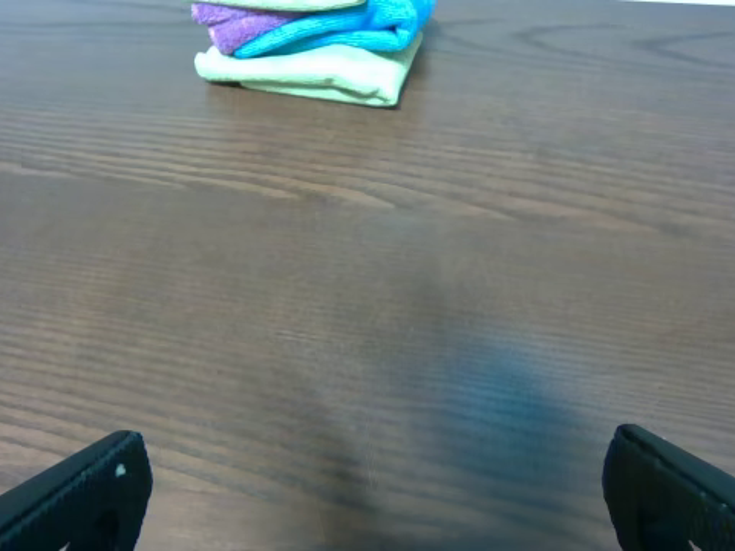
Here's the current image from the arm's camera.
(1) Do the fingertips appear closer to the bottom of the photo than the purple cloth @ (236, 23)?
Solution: Yes.
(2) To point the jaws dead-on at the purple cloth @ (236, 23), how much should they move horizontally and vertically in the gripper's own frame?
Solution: The alignment correction needed for the purple cloth @ (236, 23) in the gripper's frame is 9.8 cm left and 7.9 cm up.
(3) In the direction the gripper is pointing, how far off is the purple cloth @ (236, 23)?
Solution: Ignoring sideways offset, the purple cloth @ (236, 23) is ahead of the fingertips along the gripper's pointing direction by 34.2 cm.
